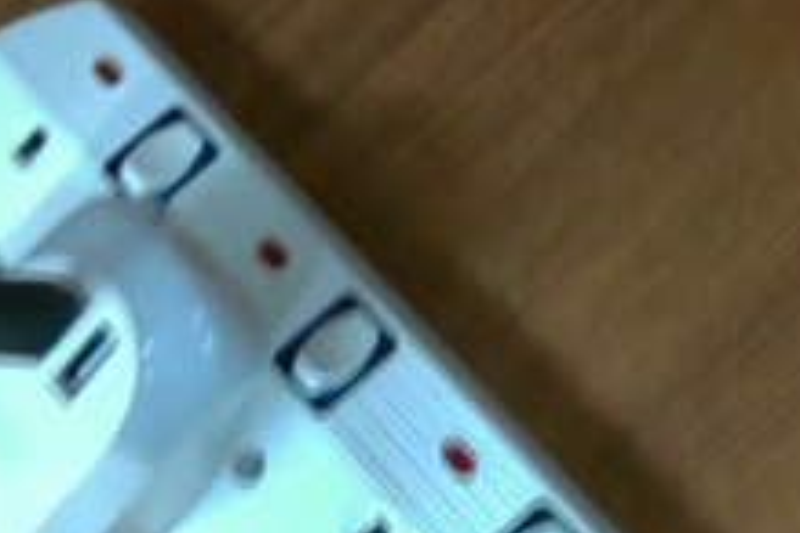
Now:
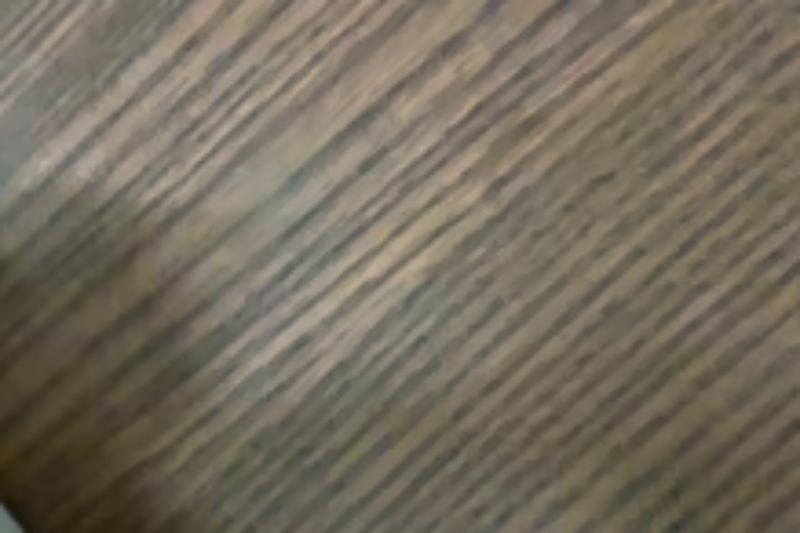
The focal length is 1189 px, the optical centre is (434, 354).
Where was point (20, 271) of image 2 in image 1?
[363, 135]
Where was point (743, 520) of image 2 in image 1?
[725, 220]
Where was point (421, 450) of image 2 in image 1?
[571, 202]
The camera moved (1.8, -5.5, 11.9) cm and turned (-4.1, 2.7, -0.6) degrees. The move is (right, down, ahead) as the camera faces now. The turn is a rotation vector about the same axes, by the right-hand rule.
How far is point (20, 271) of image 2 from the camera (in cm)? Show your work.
In image 1: (363, 135)
Lens distortion: small
Corrected for the turn = (363, 135) rotated by (4.1, -2.7, 0.6) degrees = (308, 44)
Parallax in x = 308 - 20 = 288 px
Pixels from centre = 308 - 434 = -126 px
Depth = (focal length * move right - pixels from centre * move ahead) / parallax = (1189 * 1.8 - (-126) * 11.9) / 288 = (2140.2 - (-1499.4)) / 288 = 3639.6 / 288 = 12.6 cm
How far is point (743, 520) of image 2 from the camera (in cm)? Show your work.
In image 1: (725, 220)
Lens distortion: small
Corrected for the turn = (725, 220) rotated by (4.1, -2.7, 0.6) degrees = (671, 138)
Parallax in y = 138 - 520 = -382 px
Pixels from centre = 138 - 354 = -216 px
Depth = (focal length * move down - pixels from centre * move ahead) / parallax = (1189 * (-5.5) - (-216) * 11.9) / (-382) = (-6539.5 - (-2570.4)) / (-382) = -3969.1 / (-382) = 10.4 cm
